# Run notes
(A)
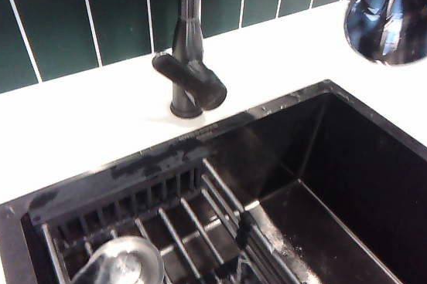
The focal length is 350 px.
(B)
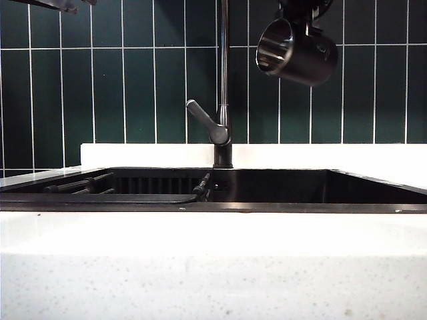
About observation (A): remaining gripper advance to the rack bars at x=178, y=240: 24.0cm
